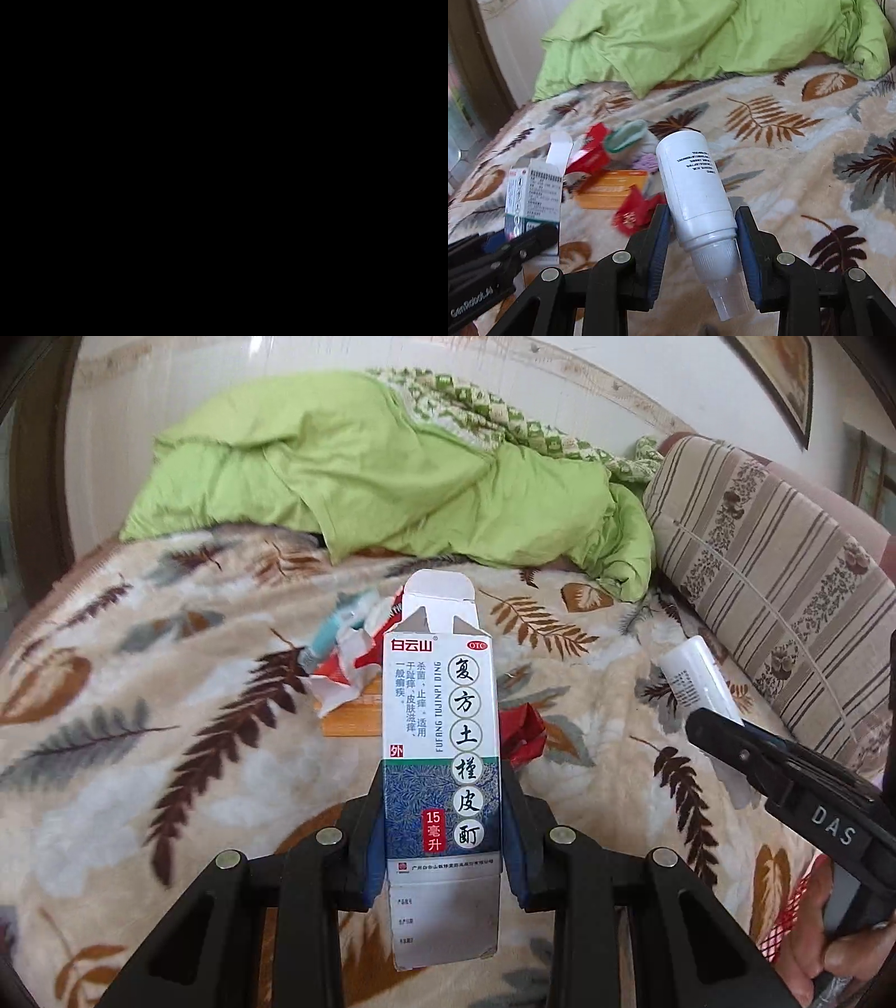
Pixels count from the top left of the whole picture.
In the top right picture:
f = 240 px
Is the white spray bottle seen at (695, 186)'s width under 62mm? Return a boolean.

True

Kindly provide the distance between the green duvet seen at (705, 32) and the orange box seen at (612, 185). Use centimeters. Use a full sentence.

From the green duvet seen at (705, 32) to the orange box seen at (612, 185) it is 41cm.

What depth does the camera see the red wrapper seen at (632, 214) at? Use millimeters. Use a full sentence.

The distance between the lens and the red wrapper seen at (632, 214) is 250mm.

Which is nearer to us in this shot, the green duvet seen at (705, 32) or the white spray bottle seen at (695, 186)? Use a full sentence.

In the comparison between the green duvet seen at (705, 32) and the white spray bottle seen at (695, 186), the closer to the camera is the white spray bottle.

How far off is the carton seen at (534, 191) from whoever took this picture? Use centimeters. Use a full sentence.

The carton seen at (534, 191) appears at a camera distance of 15cm.

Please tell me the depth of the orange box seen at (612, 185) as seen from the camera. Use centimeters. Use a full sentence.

The z-distance from the camera to the orange box seen at (612, 185) is 29cm.

